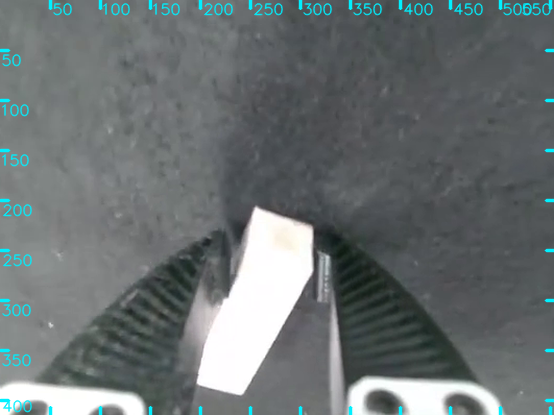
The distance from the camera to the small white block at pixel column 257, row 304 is 123 millimetres.
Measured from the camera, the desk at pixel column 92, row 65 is 96 millimetres away.
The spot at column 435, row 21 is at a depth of 82 millimetres.
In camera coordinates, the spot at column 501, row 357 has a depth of 135 millimetres.
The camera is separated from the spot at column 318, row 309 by 137 millimetres.
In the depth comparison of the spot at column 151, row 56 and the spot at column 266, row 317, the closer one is the spot at column 151, row 56.
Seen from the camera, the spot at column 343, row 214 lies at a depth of 110 millimetres.
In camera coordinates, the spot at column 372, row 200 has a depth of 107 millimetres.
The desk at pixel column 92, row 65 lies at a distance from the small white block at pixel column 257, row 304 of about 69 millimetres.
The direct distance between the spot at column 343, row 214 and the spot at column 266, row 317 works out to 37 millimetres.
